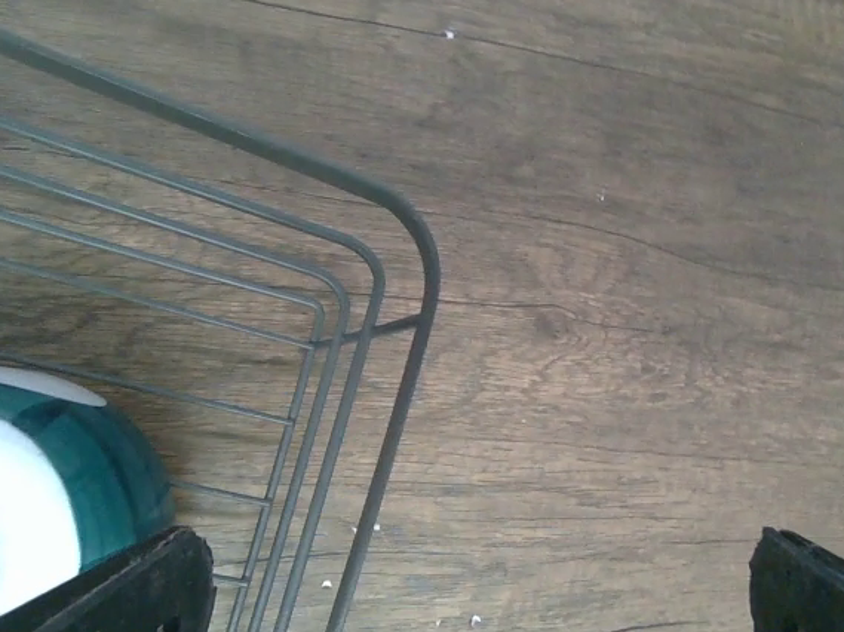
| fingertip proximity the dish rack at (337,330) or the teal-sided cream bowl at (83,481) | the teal-sided cream bowl |
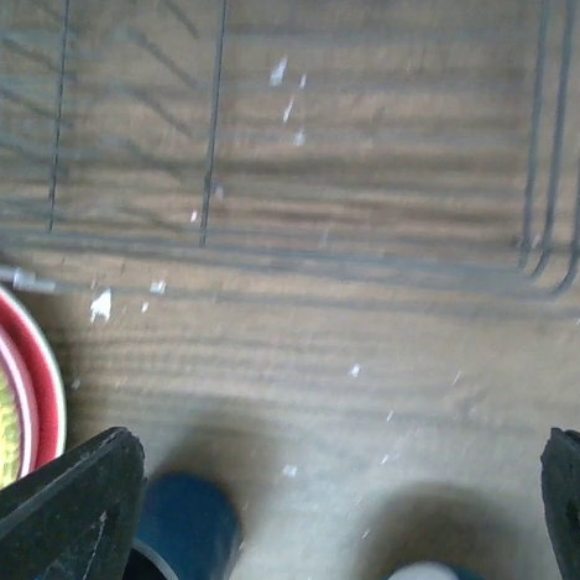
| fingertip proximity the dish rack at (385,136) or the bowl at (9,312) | the dish rack |
